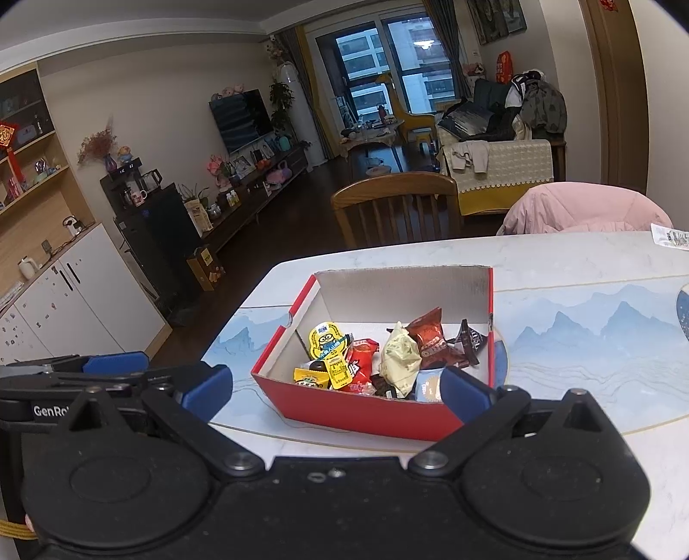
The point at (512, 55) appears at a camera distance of one hundred ninety-nine centimetres.
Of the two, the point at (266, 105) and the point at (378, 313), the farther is the point at (266, 105).
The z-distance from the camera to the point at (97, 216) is one hundred ninety-one centimetres.
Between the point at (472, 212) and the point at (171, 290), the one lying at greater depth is the point at (171, 290).
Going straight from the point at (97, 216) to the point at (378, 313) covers two hundred forty-five centimetres.
